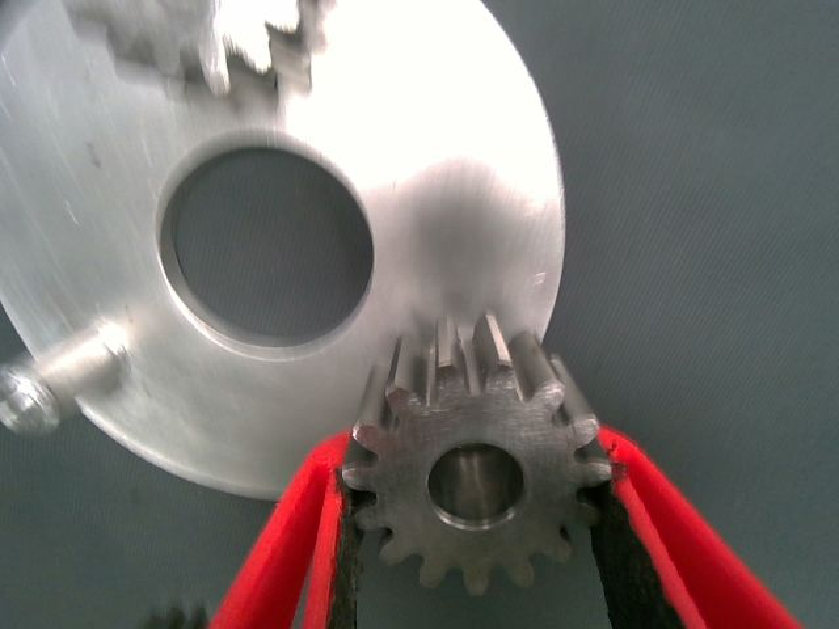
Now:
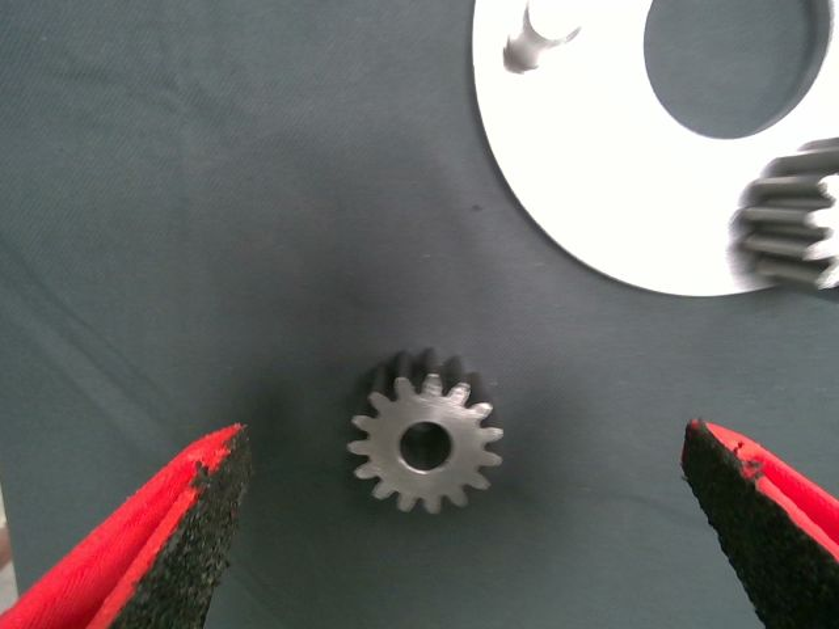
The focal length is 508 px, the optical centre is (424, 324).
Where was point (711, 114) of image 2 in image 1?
[287, 320]
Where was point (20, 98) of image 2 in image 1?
out of view
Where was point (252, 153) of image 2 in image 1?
out of view
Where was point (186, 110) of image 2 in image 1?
out of view
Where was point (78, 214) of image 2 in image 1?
out of view
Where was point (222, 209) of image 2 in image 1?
out of view
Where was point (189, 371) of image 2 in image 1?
out of view
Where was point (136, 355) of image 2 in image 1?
out of view
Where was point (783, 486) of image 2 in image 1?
on the gripper
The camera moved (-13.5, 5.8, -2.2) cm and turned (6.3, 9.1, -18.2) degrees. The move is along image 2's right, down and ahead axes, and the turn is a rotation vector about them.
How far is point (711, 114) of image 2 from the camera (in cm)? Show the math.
Match in image 1: (287, 320)
Lens distortion: small
With the camera's turn undone = (287, 320) rotated by (-6.3, -9.1, 18.2) degrees = (197, 318)
Parallax in x = 197 - 711 = -514 px
Pixels from centre = 197 - 424 = -227 px
Depth = (focal length * move right - pixels from centre * move ahead) / parallax = (508 * (-13.5) - (-227) * (-2.2)) / (-514) = (-6858 - 499.4) / (-514) = -7357.4 / (-514) = 14.3 cm
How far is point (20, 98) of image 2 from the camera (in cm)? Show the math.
Match in image 1: out of view, so can't triangulate
Depth ~ 14.0 cm
